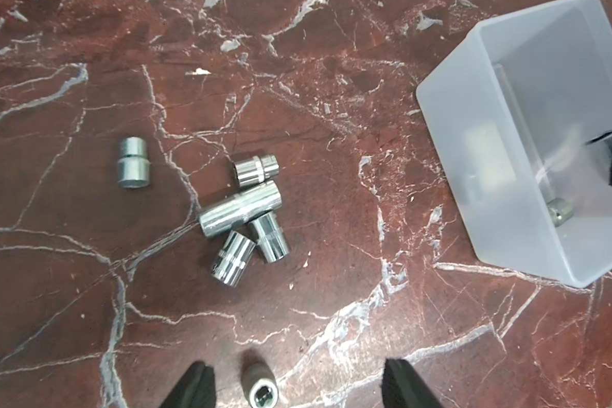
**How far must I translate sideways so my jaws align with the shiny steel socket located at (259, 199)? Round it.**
Around 2 centimeters left.

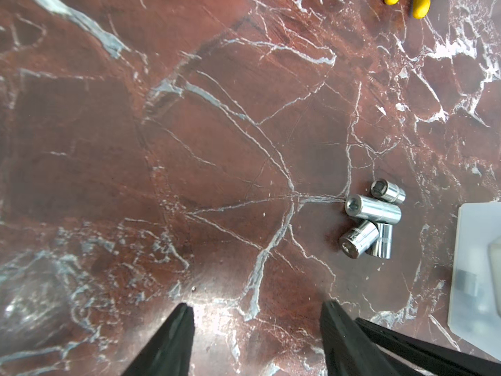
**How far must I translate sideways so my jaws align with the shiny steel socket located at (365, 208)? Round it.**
Around 8 centimeters right.

